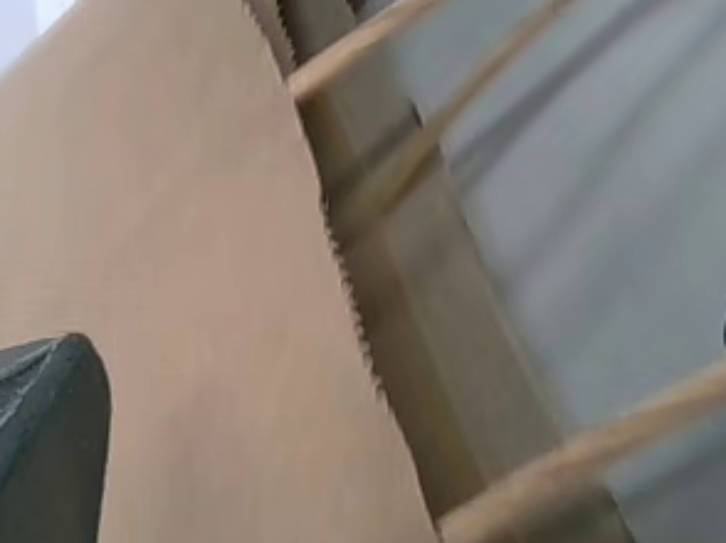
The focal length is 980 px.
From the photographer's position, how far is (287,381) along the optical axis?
12.0 centimetres

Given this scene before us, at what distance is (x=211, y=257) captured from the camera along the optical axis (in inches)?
5.41

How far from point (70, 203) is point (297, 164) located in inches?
1.99

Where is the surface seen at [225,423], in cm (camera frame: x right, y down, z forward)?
(-1.7, 1.9, 12.3)

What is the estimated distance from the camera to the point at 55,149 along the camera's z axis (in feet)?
0.57

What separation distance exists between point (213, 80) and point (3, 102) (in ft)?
0.20

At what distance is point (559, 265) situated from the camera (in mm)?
152

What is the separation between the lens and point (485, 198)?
0.17 metres

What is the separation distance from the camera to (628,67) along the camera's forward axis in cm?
15.2

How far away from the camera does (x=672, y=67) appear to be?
147 mm

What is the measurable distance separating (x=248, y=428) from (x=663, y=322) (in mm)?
60

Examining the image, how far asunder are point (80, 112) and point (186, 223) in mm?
43

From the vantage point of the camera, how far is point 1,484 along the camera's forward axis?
0.215 feet

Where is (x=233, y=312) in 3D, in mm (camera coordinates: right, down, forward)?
(-17, 5, 131)

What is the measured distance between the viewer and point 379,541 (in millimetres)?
103

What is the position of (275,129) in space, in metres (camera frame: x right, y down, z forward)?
(-0.012, -0.020, 0.139)

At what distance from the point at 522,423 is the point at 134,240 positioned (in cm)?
6.5

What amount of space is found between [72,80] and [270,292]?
0.242 ft
